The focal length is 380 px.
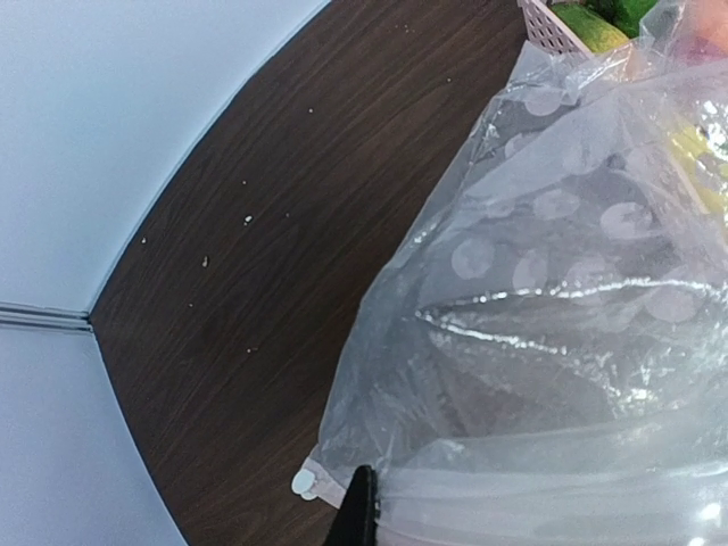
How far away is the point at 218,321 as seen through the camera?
15.69 inches

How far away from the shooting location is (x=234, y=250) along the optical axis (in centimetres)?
40.3

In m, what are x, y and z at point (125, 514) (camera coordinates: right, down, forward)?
(-0.337, 0.312, 0.381)

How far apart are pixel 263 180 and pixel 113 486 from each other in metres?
0.465

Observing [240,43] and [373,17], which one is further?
[240,43]

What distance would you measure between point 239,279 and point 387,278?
0.562 ft

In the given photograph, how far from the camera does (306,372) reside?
345 mm

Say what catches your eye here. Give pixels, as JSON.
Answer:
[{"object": "whitish zipper", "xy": [523, 501]}, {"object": "small white slider", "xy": [305, 485]}]

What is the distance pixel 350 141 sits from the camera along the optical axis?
14.19 inches

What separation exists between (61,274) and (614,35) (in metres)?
0.766

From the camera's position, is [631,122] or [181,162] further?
[181,162]

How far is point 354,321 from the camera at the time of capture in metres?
0.332

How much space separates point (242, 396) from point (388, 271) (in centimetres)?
20.2

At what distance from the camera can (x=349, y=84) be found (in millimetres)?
373

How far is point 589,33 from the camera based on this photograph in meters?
0.223

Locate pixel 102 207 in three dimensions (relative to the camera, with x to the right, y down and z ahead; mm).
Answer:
(-401, -115, 462)

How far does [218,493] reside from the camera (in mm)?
372
